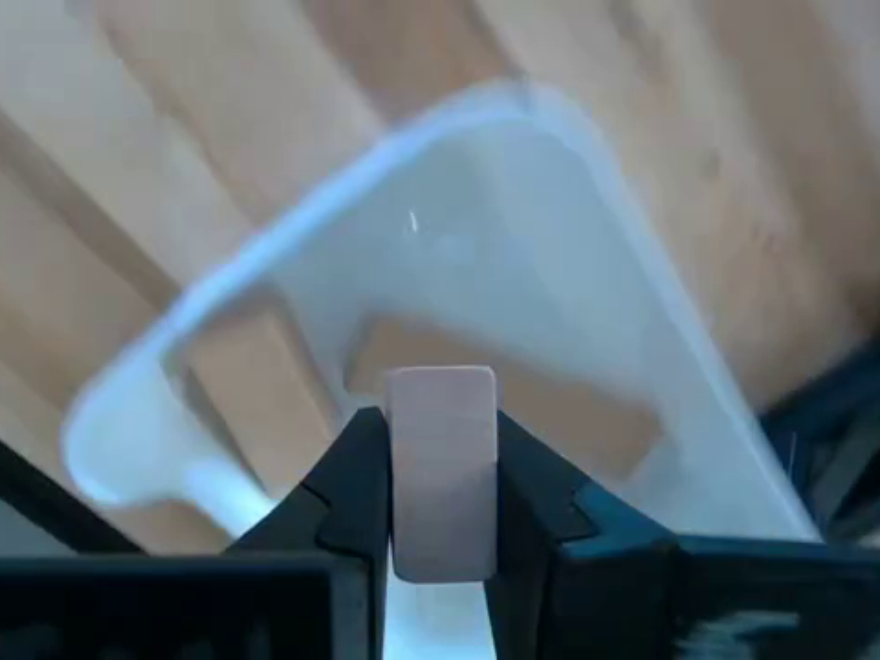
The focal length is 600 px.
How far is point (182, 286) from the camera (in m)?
0.21
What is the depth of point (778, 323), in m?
0.24
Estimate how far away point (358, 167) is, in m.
0.20
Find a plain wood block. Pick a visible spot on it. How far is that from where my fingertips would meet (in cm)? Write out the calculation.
Where the fingertips would meet: pixel (425, 432), depth ≈ 10.9 cm
Plain wood block: pixel (439, 466), depth ≈ 8.2 cm
Forward = object depth - fingertip depth = 8.2 - 10.9 = -2.7 cm
Right of the fingertips ≈ -0.1 cm
Down from the fingertips ≈ 0.0 cm
Distance = sqrt(forward^2 + right^2 + down^2) = sqrt((-2.7)^2 + (-0.1)^2 + 0.0^2) = 2.7 cm
